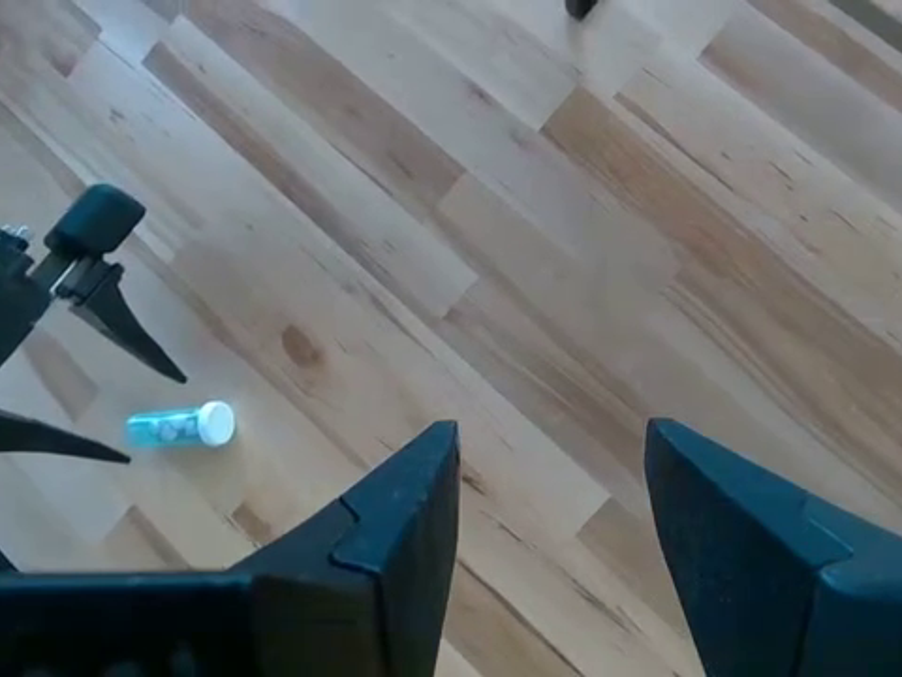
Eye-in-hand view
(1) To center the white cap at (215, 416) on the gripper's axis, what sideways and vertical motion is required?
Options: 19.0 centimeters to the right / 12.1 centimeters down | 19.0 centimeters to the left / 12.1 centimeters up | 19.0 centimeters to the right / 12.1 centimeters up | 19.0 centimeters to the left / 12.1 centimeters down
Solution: 19.0 centimeters to the left / 12.1 centimeters down
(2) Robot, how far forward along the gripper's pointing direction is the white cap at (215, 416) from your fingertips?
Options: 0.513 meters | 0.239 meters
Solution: 0.239 meters
